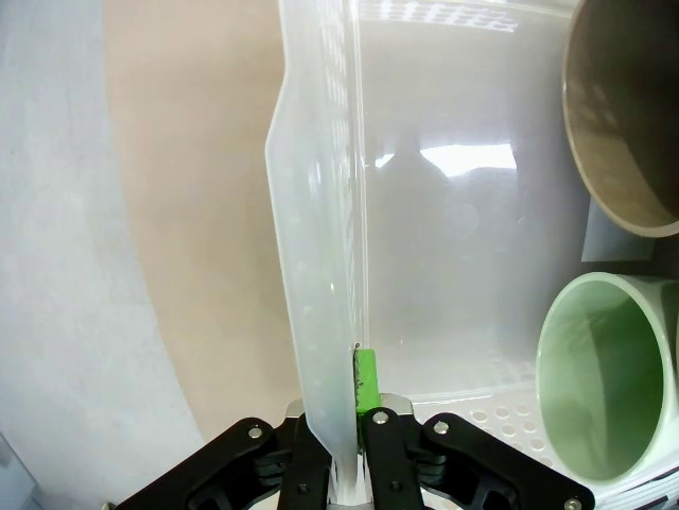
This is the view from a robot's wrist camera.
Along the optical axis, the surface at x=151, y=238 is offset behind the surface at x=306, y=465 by 0.095 m.
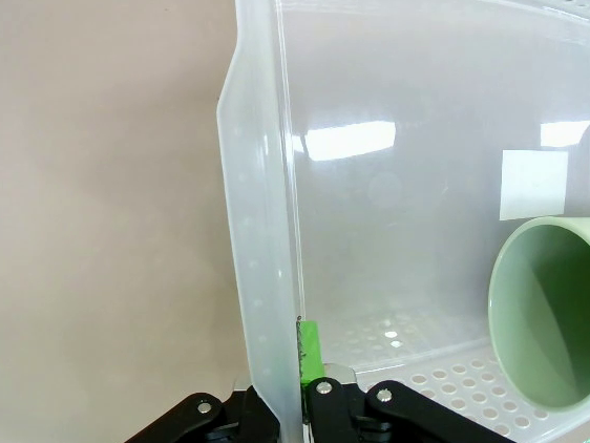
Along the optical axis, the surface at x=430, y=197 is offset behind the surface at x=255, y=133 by 0.091 m.
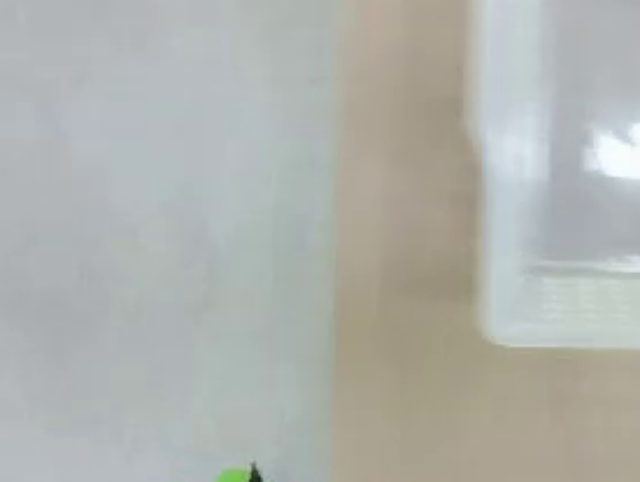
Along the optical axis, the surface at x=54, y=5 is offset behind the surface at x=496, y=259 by 0.995 m.
